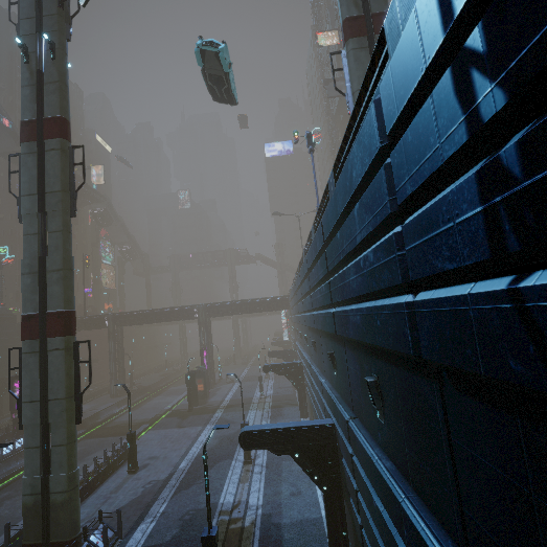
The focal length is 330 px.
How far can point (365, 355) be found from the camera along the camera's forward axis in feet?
25.1

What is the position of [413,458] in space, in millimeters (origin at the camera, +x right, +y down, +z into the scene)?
(2168, 2880, 5289)

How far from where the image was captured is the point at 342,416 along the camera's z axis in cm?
1053

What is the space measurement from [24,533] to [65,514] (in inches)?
70.8

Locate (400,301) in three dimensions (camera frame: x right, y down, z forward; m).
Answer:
(1.69, 0.38, 4.58)

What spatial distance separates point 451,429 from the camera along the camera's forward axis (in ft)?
13.0

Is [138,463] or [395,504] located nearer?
[395,504]

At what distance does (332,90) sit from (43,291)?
46902 millimetres

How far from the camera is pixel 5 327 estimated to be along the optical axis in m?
44.5

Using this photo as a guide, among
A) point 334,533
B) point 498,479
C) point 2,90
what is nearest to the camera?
point 498,479

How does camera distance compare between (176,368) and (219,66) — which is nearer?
(219,66)

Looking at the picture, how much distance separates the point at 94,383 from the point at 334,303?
2698 inches

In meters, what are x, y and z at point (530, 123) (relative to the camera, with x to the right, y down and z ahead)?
(1.62, -0.95, 2.20)

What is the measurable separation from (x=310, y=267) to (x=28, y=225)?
12.8 metres

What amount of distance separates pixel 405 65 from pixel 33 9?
2084cm

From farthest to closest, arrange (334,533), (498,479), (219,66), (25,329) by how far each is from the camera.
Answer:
(219,66) → (25,329) → (334,533) → (498,479)

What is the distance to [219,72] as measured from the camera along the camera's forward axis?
1766 centimetres

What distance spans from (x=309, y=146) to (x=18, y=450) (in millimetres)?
33787

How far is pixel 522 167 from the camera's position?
2189mm

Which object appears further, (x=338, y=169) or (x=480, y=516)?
(x=338, y=169)

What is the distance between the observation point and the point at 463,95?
107 inches

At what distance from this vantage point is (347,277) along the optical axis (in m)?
7.64

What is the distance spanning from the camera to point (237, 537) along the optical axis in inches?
554
